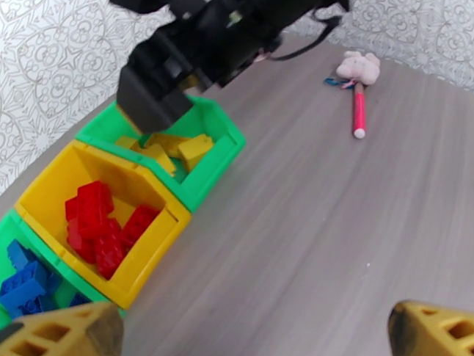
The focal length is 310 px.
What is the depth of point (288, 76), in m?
0.528
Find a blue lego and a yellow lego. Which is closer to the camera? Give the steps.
Blue lego: at (28, 285), depth ≈ 22.2 cm
Yellow lego: at (193, 150), depth ≈ 36.6 cm
Comparison: 22.2 < 36.6
Answer: blue lego
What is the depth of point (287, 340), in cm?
24.5
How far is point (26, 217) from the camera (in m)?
0.258
